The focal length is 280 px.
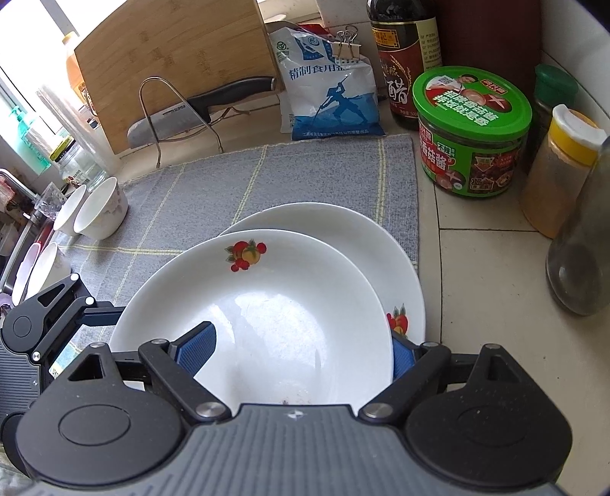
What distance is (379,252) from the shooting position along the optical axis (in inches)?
6.22

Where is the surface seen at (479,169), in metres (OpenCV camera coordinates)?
(0.141, -0.071, 0.175)

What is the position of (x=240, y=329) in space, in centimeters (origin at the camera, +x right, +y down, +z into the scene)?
(-3.2, 4.0, 16.3)

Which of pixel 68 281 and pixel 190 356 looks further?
pixel 68 281

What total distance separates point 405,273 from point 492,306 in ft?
0.276

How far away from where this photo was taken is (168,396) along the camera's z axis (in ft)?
0.207

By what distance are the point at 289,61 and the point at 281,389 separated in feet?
1.102

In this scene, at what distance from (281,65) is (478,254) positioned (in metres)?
0.300

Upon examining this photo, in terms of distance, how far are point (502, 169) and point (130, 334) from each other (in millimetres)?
293

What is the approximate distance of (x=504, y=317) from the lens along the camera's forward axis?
0.504ft

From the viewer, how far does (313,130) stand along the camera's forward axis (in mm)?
302

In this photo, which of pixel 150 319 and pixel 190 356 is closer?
pixel 190 356

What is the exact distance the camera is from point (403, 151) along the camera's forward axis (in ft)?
0.842

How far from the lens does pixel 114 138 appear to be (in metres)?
0.412

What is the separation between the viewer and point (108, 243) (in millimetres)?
371

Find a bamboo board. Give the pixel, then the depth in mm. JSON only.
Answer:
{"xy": [172, 69], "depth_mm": 310}

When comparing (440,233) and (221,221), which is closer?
(440,233)

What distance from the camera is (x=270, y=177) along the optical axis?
0.304m
